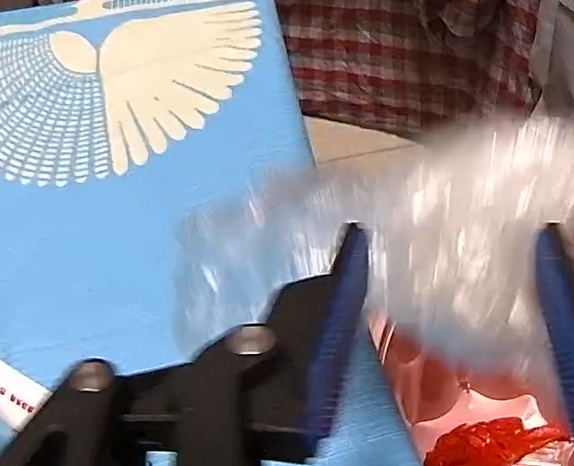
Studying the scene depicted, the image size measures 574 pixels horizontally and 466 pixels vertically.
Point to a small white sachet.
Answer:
(0, 389)

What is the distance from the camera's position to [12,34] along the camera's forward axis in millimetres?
394

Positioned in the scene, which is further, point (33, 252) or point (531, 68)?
point (531, 68)

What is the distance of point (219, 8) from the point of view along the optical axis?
413 millimetres

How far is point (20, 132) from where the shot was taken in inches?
13.94

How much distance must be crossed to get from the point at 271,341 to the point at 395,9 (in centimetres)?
60.5

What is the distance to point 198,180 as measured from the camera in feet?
1.025

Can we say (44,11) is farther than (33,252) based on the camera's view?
Yes

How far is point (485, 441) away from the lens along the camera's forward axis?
0.453 meters

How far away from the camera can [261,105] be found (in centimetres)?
34.3

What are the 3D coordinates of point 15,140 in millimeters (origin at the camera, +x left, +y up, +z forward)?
(196, 51, 351)

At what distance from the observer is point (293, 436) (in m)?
0.076

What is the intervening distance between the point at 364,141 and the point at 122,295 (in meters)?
0.547

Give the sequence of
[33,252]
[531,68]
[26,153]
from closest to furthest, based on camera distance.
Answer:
[33,252], [26,153], [531,68]

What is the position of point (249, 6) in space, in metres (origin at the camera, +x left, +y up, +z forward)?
(0.036, 0.176, 0.413)

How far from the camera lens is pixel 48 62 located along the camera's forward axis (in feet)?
1.248

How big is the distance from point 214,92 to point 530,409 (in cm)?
42.5

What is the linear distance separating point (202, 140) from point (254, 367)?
261 millimetres
